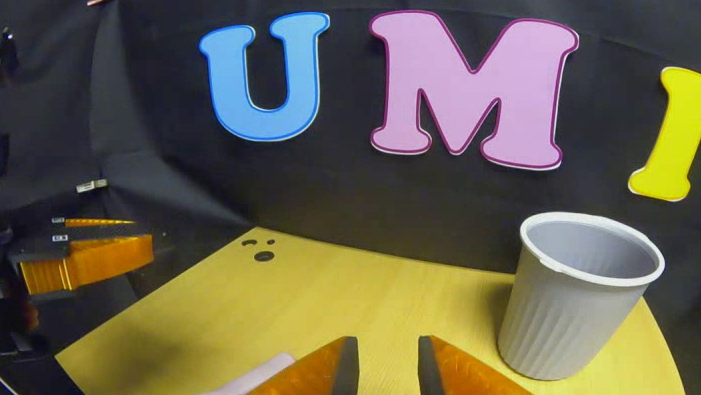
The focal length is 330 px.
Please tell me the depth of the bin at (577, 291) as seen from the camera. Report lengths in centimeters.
29.1 centimeters
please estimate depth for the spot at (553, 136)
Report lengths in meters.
0.454 meters
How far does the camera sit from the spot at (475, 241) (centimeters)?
63.4 centimeters
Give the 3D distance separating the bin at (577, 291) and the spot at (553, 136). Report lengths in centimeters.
30.6 centimeters
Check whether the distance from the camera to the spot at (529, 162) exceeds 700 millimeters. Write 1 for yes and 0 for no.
0
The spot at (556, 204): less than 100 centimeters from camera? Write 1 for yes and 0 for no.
1
